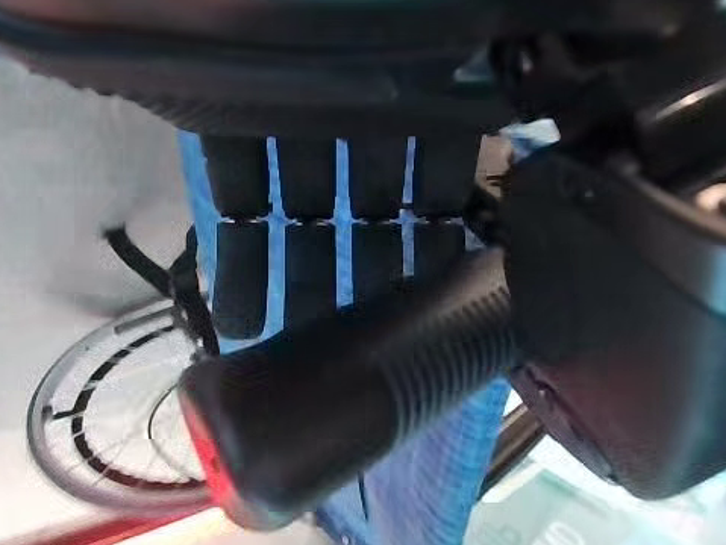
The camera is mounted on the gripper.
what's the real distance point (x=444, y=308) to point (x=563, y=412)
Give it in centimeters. Approx. 2.8 centimeters
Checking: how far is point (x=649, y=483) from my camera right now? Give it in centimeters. Approx. 7.1 centimeters
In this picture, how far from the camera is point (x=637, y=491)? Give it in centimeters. Approx. 7.5 centimeters
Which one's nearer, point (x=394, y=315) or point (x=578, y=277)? Point (x=578, y=277)
